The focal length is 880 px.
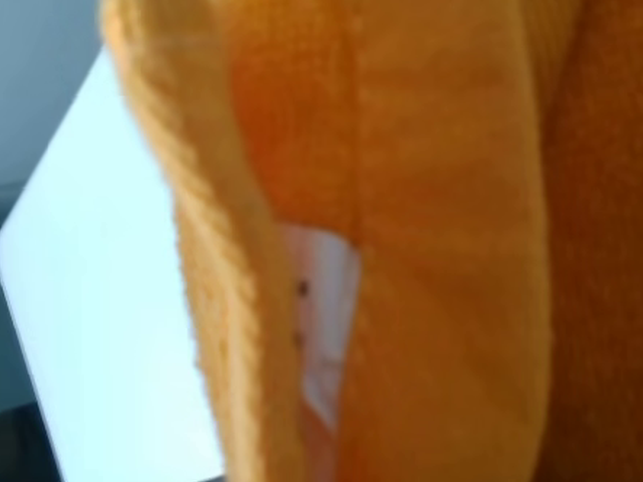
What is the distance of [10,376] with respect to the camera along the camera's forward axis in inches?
34.73

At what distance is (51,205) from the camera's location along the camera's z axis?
0.41 metres

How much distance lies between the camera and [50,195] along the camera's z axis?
403mm

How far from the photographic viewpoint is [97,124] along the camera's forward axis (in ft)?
1.12

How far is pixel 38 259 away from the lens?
437mm

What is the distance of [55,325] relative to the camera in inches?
17.13

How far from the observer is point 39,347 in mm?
464

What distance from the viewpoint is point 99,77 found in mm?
331

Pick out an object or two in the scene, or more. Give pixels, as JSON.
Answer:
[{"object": "white label", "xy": [324, 318]}]
